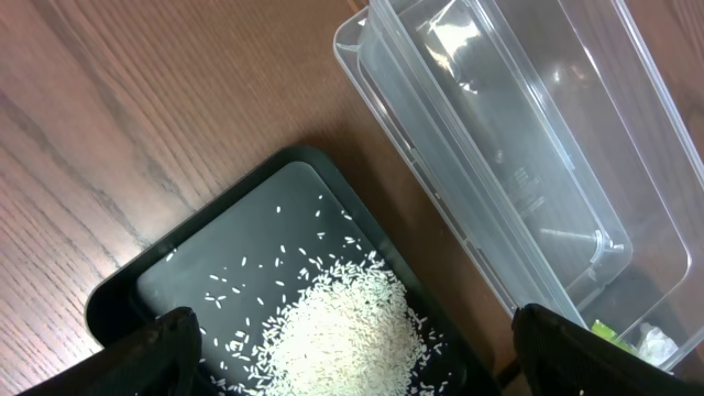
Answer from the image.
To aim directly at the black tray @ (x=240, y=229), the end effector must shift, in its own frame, down.
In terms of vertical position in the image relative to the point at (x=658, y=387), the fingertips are further up.
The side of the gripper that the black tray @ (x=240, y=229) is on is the left.
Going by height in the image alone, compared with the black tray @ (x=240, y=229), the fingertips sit lower.
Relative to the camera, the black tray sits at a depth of 28cm.
